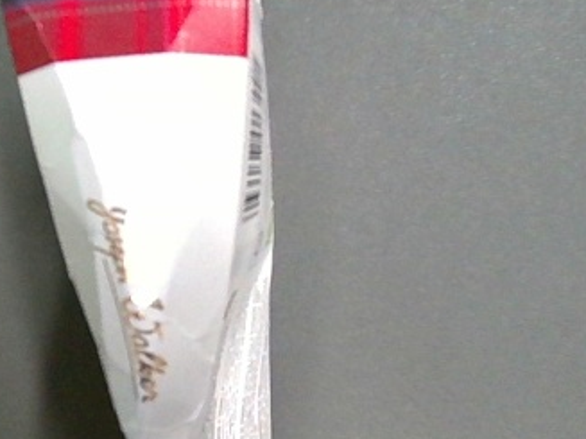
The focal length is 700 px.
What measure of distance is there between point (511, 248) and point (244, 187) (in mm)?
133

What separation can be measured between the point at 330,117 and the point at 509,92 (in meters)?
0.055

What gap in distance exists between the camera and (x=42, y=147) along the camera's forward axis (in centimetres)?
11.2

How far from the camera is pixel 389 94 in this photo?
21.9cm

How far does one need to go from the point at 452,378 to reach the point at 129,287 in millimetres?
146

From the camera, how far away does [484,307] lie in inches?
8.87

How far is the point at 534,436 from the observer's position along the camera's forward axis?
230 mm

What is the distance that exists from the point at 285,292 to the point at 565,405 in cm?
9.9

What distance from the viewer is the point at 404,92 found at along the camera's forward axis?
0.219 metres

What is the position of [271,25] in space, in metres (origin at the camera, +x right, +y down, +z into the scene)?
(-0.007, -0.058, 0.214)

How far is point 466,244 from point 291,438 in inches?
3.30

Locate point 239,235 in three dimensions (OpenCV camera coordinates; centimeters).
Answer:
(-0.9, 0.3, 11.9)

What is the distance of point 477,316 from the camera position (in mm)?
225

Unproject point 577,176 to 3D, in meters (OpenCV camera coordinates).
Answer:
(0.088, -0.013, 0.224)

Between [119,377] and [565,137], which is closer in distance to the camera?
[119,377]

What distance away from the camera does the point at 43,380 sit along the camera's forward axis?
0.217 meters

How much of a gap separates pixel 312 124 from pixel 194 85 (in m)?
0.108

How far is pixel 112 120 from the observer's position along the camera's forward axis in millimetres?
110

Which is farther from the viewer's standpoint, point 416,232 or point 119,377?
point 416,232

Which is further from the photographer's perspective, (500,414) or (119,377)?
(500,414)

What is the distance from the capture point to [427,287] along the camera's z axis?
224 mm
